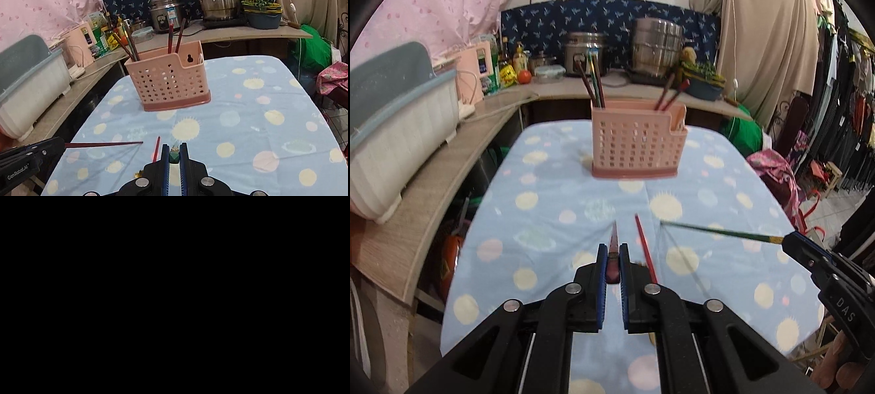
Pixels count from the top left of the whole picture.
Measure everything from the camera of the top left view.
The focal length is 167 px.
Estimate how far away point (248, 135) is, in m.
0.304
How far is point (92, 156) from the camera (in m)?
0.371
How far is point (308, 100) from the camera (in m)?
0.322
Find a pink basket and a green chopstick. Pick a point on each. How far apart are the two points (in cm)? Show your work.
Pink basket: at (168, 81), depth ≈ 39.3 cm
Green chopstick: at (174, 155), depth ≈ 11.9 cm
Gap in the image plane ≈ 10.0 cm
Depth gap = 39.3 - 11.9 = 27.4 cm
Straight-line distance = √(gap in the image plane² + depth gap²) = √(10.0² + 27.4²) = 29.2 cm
